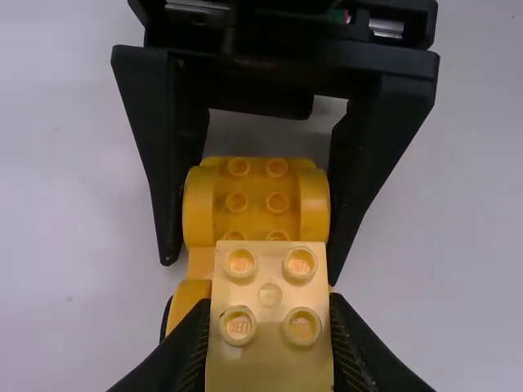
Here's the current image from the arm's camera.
gap fingertips the block seen at [270, 331] ... 0.4 inches
